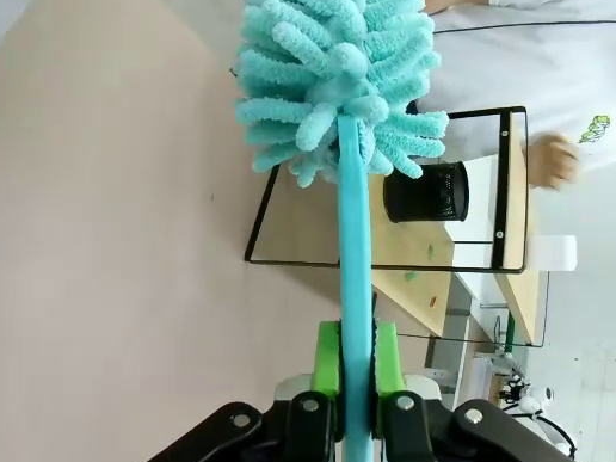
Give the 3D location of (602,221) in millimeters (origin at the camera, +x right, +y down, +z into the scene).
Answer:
(2011, -63, 2487)

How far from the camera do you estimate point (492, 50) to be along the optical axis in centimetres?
64.5

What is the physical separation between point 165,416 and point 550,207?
9.029 feet

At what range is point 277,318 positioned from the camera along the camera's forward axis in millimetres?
649

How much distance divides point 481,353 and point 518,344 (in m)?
0.24

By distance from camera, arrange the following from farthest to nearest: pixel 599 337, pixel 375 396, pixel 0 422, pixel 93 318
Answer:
1. pixel 599 337
2. pixel 93 318
3. pixel 0 422
4. pixel 375 396

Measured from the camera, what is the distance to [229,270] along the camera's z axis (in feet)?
1.87

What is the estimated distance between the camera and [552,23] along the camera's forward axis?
580mm

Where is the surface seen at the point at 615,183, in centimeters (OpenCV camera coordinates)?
(181.5, -28.2, 209.8)

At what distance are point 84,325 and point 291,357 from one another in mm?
365

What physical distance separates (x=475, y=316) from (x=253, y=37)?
2210 millimetres

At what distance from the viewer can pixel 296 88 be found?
5.66 inches

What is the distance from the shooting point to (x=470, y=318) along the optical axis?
2.06 m

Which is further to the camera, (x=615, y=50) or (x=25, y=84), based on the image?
(x=615, y=50)

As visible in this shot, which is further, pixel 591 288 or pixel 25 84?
pixel 591 288

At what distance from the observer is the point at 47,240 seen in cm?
36.2

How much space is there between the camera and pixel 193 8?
1.49 metres

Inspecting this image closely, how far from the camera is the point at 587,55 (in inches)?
22.76

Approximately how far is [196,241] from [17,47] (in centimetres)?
30.9

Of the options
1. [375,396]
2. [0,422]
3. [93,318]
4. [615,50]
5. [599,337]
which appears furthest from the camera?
[599,337]

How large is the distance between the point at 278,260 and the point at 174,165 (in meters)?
0.22

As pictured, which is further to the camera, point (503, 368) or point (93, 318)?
point (503, 368)

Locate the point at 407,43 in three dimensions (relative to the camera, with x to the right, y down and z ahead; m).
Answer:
(0.035, -0.067, 0.142)
